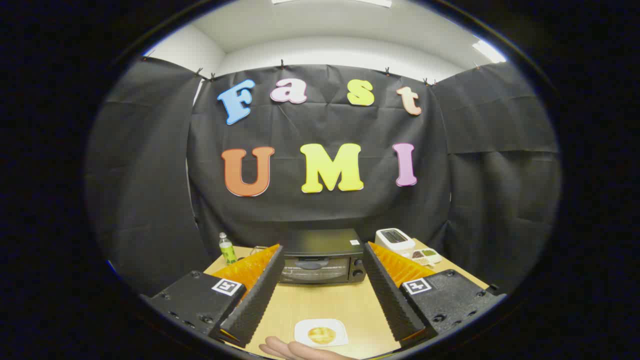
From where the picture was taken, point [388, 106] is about 97.3 centimeters away.
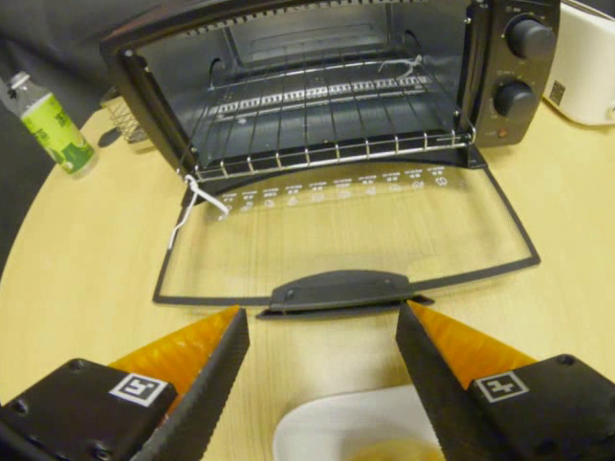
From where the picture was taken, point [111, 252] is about 28.0 centimeters away.
